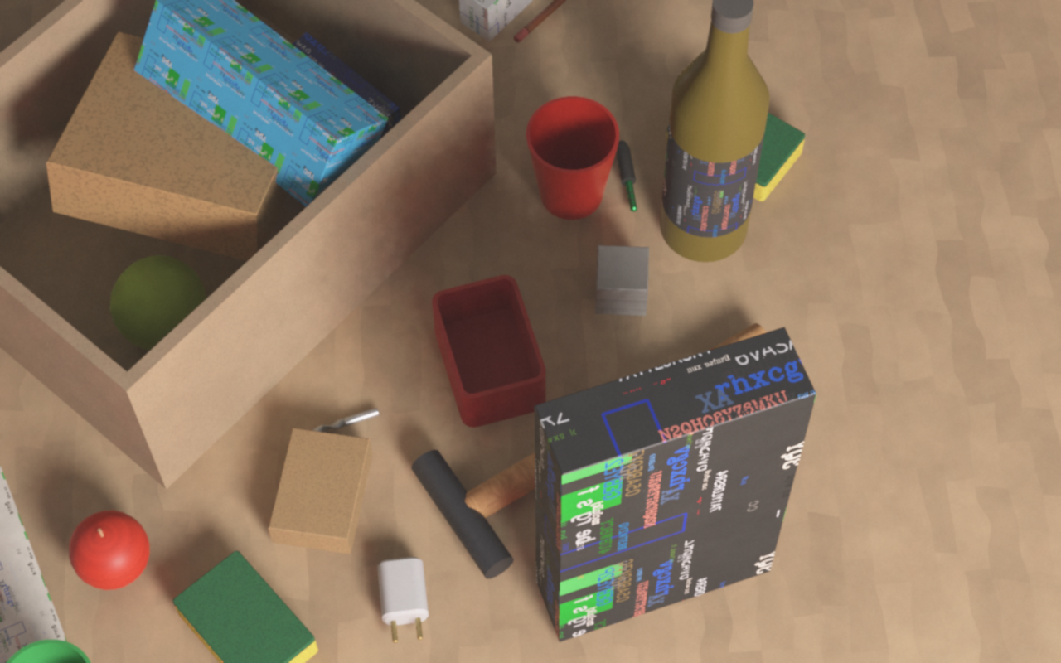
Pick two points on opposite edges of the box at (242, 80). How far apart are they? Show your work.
Real size ≈ 20.2 cm
Edges: (152, 9), (351, 165)
Size in pixels = √((351 − 152)² + (165 − 9)²) = 253 px
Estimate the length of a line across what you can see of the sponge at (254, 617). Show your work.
Real size ≈ 6.5 cm
Edges: (212, 653), (279, 596)
Size in pixels = √((279 − 212)² + (653 − 596)²) = 88 px
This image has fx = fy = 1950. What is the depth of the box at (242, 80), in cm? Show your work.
Distance from the camera = focal length × real size / size in pixels = 1950 × 20.2 / 253 = 155.7 cm
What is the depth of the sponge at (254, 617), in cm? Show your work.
Distance from the camera = focal length × real size / size in pixels = 1950 × 6.5 / 88 = 144.0 cm
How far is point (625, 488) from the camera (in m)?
1.284
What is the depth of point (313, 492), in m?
1.525
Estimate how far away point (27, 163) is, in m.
1.661
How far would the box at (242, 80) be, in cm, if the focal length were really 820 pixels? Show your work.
Distance from the camera = focal length × real size / size in pixels = 820 × 20.2 / 253 = 65.5 cm
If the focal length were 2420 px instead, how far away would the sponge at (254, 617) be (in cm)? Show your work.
Distance from the camera = focal length × real size / size in pixels = 2420 × 6.5 / 88 = 178.8 cm
